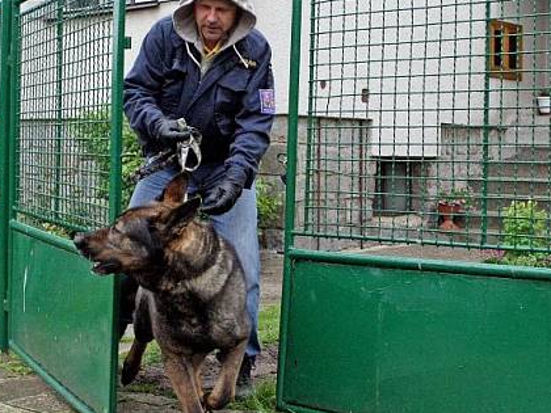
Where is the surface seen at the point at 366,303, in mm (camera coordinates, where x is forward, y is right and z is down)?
(4408, 406, 431)

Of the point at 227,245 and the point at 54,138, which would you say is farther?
the point at 54,138

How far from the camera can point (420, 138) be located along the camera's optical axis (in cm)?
463

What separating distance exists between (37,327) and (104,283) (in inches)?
47.5

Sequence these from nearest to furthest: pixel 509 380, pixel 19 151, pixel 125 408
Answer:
1. pixel 509 380
2. pixel 125 408
3. pixel 19 151

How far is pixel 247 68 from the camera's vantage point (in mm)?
4436

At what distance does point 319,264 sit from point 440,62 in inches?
42.3

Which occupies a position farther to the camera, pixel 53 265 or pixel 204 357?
pixel 53 265

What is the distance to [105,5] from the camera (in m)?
4.57

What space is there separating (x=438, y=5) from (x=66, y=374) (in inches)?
97.5

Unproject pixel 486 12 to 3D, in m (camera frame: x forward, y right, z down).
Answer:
(4.21, 0.91, -0.84)

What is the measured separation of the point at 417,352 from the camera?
167 inches

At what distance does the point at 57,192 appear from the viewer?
516 centimetres

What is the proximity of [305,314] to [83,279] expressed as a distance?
1022 mm

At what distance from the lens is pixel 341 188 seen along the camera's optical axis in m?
4.74

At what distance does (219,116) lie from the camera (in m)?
4.41

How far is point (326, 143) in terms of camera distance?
4.79m

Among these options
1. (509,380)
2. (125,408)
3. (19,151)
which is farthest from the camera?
(19,151)

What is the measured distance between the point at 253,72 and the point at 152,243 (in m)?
1.04

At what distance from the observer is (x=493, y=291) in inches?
158

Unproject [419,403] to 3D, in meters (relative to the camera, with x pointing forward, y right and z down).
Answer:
(4.24, 0.61, 0.84)

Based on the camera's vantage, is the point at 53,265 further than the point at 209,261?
Yes

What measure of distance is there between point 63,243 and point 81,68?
0.84 metres
